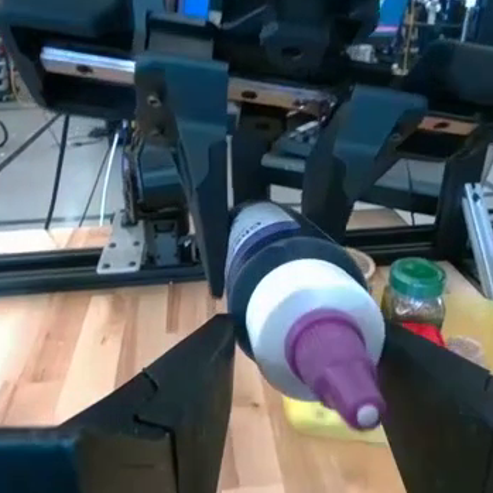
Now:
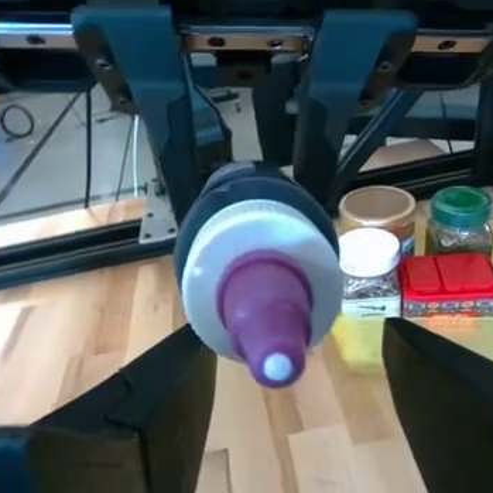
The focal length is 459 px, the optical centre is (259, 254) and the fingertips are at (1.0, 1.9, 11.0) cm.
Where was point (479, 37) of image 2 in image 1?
[467, 123]
